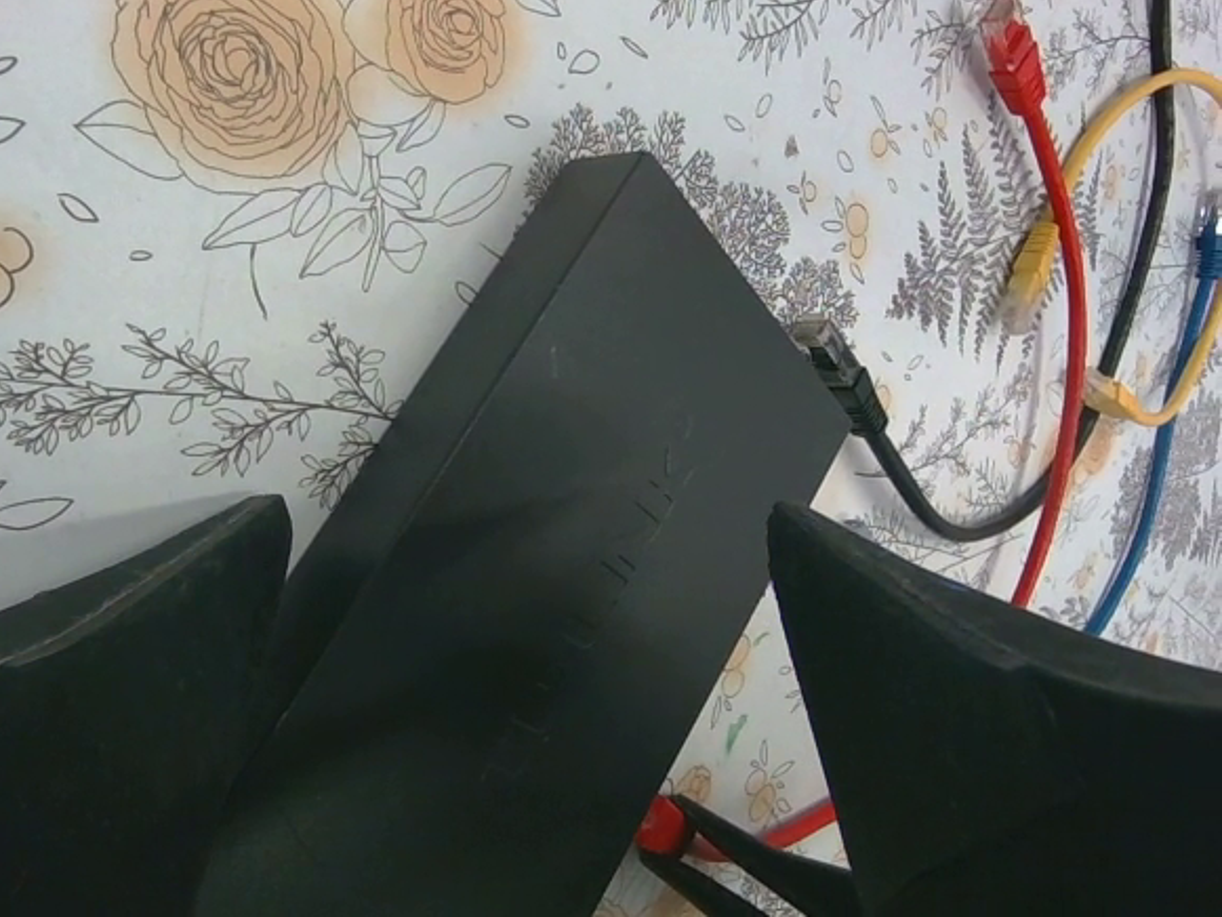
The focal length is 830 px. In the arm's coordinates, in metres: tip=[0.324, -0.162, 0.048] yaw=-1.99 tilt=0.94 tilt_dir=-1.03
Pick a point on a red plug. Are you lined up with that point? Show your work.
Red plug: at (1008, 43)
Where the gripper would land, going straight down: (511, 514)
Gap right in the image ≈ 0.204 m
Gap up in the image ≈ 0.120 m
Image right, in the arm's axes = (cos(yaw), sin(yaw)) = (cos(-1.99), sin(-1.99)) = (-0.407, -0.913)
Image up, in the arm's axes = (-sin(yaw), cos(yaw)) = (0.913, -0.407)
Move = gap right × image right + gap up × image up = 0.204 × (-0.407, -0.913) + 0.120 × (0.913, -0.407) = (0.027, -0.235) m
Target = tip + move = (0.324, -0.162) + (0.027, -0.235) = (0.351, -0.397) m
Distance to move = √(0.027² + (-0.235)²) = 0.237 m
Lined up (within 0.02 m)? 0.237 ≥ 0.02, so no
